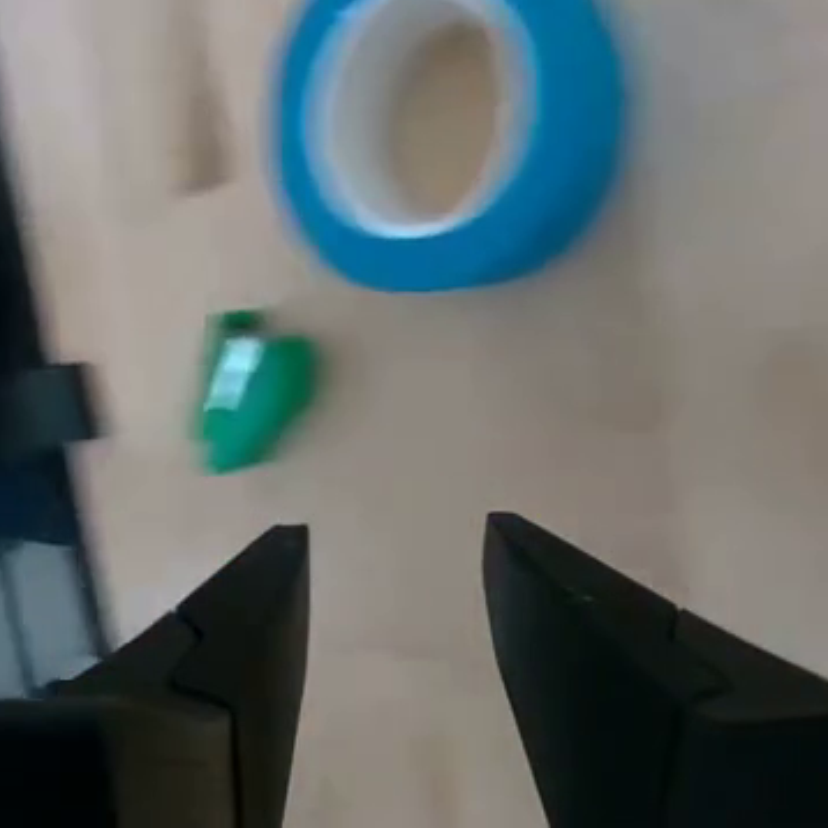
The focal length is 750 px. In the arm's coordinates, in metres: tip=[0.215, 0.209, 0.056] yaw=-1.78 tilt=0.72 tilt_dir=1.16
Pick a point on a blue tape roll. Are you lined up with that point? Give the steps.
Blue tape roll: at (394, 250)
Going straight down, the gripper lands at: (551, 464)
Gap right in the image: about -0.020 m
Gap up in the image: about 0.042 m
Image right, in the arm's axes = (cos(yaw), sin(yaw)) = (cos(-1.78), sin(-1.78)) = (-0.208, -0.978)
Image up, in the arm's axes = (-sin(yaw), cos(yaw)) = (0.978, -0.208)
Move = gap right * image right + gap up * image up = -0.020 * (-0.208, -0.978) + 0.042 * (0.978, -0.208) = (0.045, 0.011) m
Goal = tip + move = (0.215, 0.209) + (0.045, 0.011) = (0.260, 0.220) m
Length of the move = sqrt(0.045^2 + 0.011^2) = 0.046 m
Lined up (within 0.02 m)? 0.046 >= 0.02, so no
